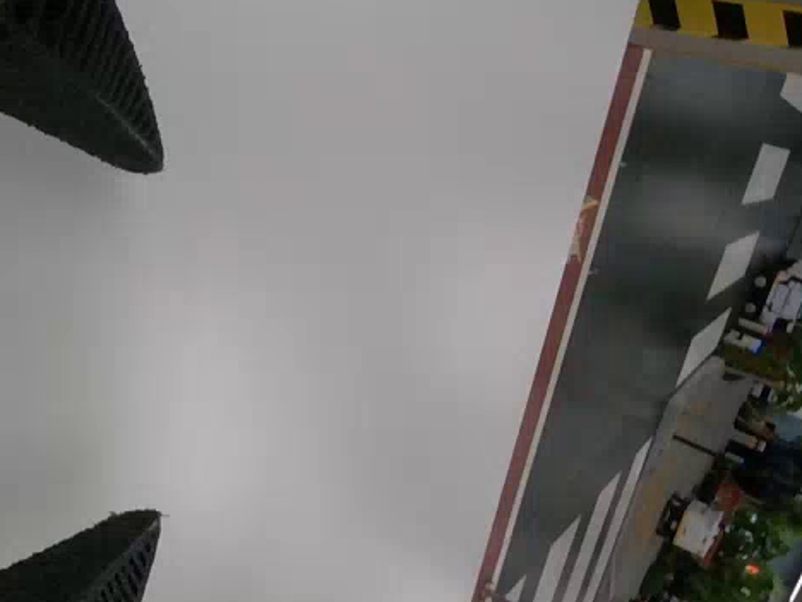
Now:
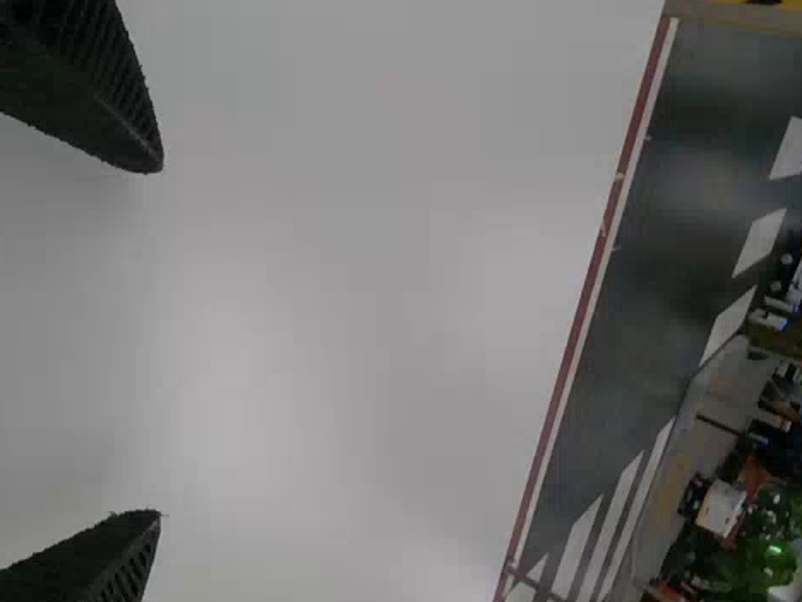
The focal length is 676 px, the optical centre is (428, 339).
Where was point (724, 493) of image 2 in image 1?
[701, 513]
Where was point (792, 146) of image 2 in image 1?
[764, 172]
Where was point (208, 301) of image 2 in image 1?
[183, 340]
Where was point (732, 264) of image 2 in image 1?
[707, 287]
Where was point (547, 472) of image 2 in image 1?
[525, 493]
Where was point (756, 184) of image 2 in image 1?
[729, 209]
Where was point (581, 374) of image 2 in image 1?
[559, 396]
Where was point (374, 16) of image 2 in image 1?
[343, 74]
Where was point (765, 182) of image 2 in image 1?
[738, 207]
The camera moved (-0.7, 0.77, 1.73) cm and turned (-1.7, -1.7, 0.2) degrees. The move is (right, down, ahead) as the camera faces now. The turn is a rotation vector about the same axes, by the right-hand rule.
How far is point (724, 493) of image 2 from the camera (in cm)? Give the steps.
Match in image 1: (701, 513)
Lens distortion: small
With the camera's turn undone = (701, 513) rotated by (1.7, 1.7, -0.2) degrees = (723, 493)
Shift in x = 723 − 724 = -1 px, too small to triangulate
Depth ≈ 894.3 cm
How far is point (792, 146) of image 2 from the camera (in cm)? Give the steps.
Match in image 1: (764, 172)
Lens distortion: small
With the camera's turn undone = (764, 172) rotated by (1.7, 1.7, -0.2) degrees = (792, 147)
Shift in y = 147 − 146 = 1 px, too small to triangulate
Depth ≈ 627.8 cm
